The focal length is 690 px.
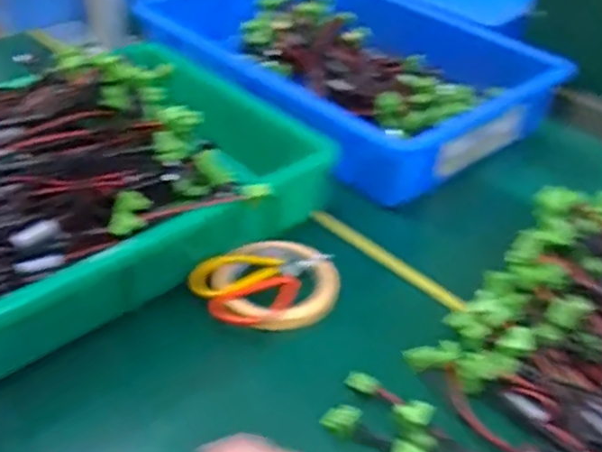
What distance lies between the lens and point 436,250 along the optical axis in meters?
0.845

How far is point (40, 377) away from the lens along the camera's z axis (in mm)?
478

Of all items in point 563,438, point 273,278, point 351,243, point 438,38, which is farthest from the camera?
point 438,38

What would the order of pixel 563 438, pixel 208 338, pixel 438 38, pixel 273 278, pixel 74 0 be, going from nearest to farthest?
pixel 563 438 < pixel 208 338 < pixel 273 278 < pixel 438 38 < pixel 74 0

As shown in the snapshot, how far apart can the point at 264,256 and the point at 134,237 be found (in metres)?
0.124

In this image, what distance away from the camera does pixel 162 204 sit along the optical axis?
53.8 centimetres

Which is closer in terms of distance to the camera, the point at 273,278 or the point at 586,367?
the point at 586,367

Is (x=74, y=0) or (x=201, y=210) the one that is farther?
(x=74, y=0)

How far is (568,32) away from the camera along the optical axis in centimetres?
85.9

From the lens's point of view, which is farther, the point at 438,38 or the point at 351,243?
the point at 438,38

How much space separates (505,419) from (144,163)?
1.083 feet

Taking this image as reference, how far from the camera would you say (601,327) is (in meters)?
0.494

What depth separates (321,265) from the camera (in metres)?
0.579

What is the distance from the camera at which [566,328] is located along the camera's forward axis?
0.498 m

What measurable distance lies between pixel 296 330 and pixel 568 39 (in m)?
0.549

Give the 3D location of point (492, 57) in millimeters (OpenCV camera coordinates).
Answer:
(224, -196, 831)

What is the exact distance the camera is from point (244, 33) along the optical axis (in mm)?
951

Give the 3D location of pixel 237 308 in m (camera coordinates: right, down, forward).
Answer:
(-0.049, 0.064, 0.528)

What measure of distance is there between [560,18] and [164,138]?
1.821ft

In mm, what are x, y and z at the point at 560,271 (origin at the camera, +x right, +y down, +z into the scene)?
(193, 34, 517)

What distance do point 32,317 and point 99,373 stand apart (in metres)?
0.065

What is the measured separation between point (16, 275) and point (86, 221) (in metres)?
0.062

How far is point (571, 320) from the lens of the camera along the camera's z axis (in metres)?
0.498
